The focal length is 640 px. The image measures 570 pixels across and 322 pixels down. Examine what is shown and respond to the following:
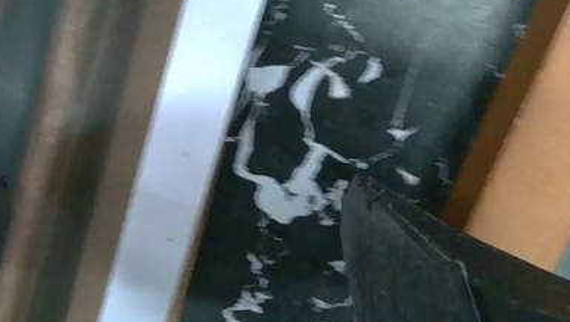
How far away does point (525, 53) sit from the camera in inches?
5.57

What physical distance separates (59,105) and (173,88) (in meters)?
0.029

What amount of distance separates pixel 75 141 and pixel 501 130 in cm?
9.8

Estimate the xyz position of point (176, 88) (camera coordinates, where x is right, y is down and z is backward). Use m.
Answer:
(-0.026, -0.017, -0.148)

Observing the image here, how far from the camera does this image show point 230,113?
5.97 inches

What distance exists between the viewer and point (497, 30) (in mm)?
144

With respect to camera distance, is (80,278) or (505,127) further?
(80,278)

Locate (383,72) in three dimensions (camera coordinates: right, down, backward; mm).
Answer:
(22, -20, -148)

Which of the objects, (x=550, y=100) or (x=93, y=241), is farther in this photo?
(x=93, y=241)

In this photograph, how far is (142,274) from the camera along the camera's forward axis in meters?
0.164

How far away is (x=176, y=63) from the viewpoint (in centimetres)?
14.6

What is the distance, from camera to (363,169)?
0.509ft

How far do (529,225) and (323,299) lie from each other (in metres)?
0.052

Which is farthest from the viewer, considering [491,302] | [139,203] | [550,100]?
[139,203]

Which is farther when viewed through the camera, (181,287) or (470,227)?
(181,287)

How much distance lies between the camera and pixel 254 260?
0.164 m

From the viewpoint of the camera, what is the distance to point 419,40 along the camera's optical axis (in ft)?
0.477

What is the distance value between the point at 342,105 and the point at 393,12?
0.078 feet

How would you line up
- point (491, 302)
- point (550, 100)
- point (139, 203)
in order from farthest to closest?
point (139, 203)
point (550, 100)
point (491, 302)

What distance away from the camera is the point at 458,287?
88 mm

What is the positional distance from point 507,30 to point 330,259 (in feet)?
0.220

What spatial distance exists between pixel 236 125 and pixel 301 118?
0.016 m

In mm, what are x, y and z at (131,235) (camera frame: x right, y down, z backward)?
(-39, 19, -161)
